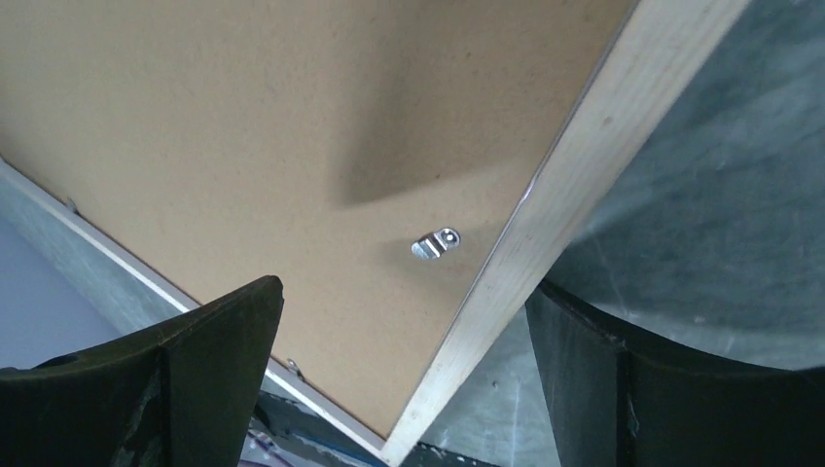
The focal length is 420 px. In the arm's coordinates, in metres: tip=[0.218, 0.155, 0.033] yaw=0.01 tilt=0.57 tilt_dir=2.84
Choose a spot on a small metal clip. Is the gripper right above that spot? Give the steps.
Small metal clip: at (439, 240)
Spot straight below the gripper: (427, 257)
Error right in the image ≈ 0.005 m
Error up in the image ≈ 0.010 m
Image right, in the arm's axes = (cos(yaw), sin(yaw)) = (cos(0.01), sin(0.01)) = (1.000, 0.010)
Image up, in the arm's axes = (-sin(yaw), cos(yaw)) = (-0.010, 1.000)
Move = error right · image right + error up · image up = 0.005 · (1.000, 0.010) + 0.010 · (-0.010, 1.000) = (0.005, 0.010) m
New position = tip + move = (0.218, 0.155) + (0.005, 0.010) = (0.223, 0.165) m
Distance to move = √(0.005² + 0.010²) = 0.011 m
Lined up (within 0.02 m)? 0.011 < 0.02, so yes
